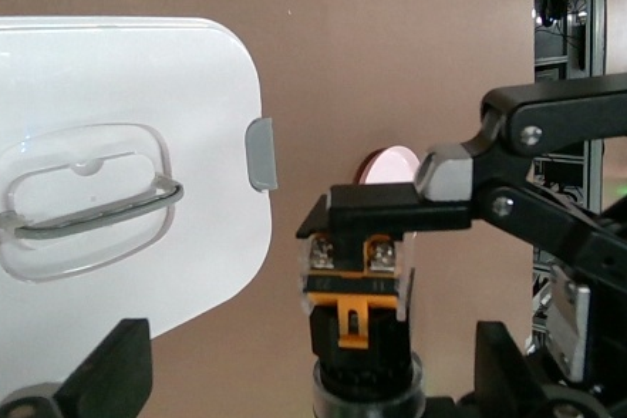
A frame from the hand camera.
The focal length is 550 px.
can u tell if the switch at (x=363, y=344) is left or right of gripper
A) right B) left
A) right
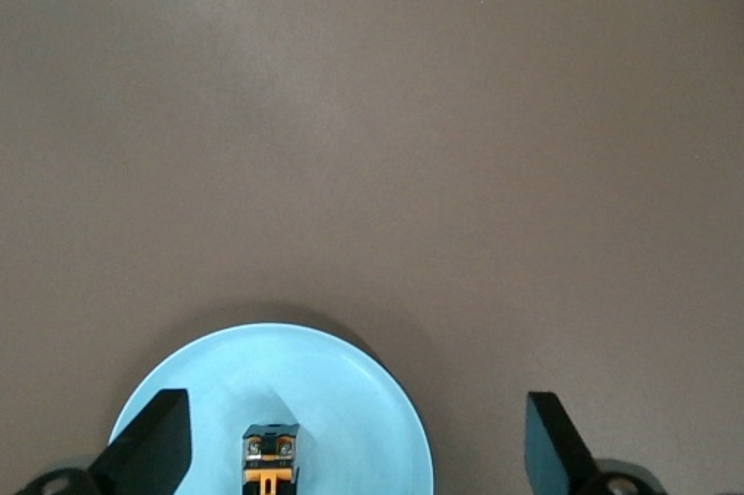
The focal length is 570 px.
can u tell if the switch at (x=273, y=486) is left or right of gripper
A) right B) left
B) left
